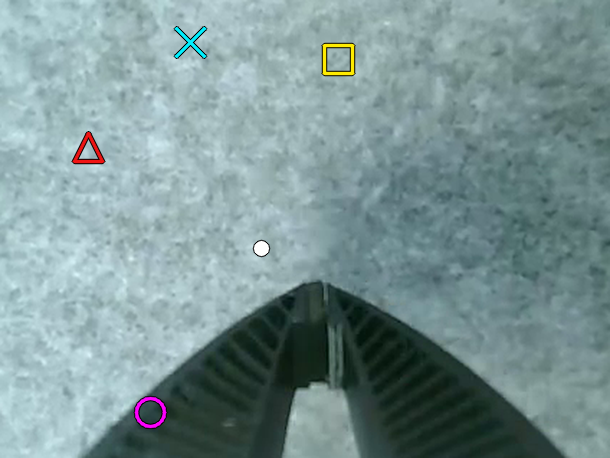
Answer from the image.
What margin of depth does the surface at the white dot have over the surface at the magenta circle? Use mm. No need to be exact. 33 millimeters
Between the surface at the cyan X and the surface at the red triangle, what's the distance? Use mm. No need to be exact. 29 millimeters
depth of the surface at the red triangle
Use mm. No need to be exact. 130 millimeters
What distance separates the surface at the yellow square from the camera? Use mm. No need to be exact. 117 millimeters
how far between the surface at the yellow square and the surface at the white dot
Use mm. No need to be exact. 40 millimeters
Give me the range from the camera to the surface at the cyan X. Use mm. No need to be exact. 121 millimeters
